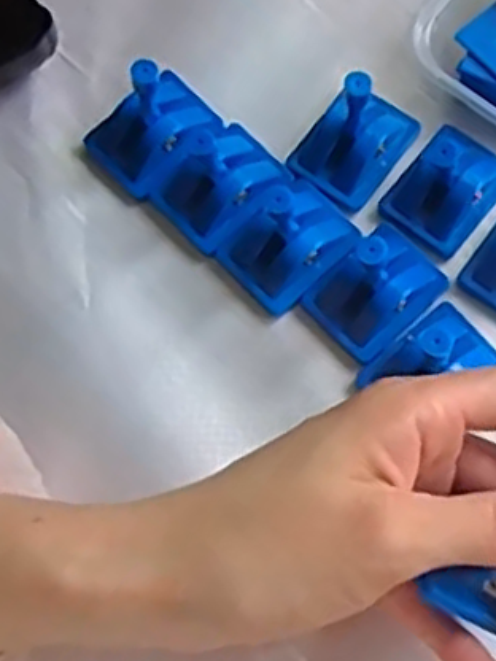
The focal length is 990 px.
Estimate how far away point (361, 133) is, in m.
0.338
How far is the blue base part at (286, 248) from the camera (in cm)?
35.5
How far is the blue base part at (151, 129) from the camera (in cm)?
35.9
